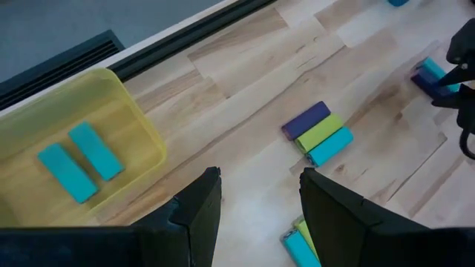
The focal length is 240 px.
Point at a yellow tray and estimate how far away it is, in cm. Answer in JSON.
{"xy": [91, 99], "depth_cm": 29.3}
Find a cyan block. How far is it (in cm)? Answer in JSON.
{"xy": [68, 173], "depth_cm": 27.5}
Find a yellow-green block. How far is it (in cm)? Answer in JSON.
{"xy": [320, 132], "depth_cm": 34.8}
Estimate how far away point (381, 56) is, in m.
0.418
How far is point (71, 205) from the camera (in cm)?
28.2
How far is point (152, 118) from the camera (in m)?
0.322
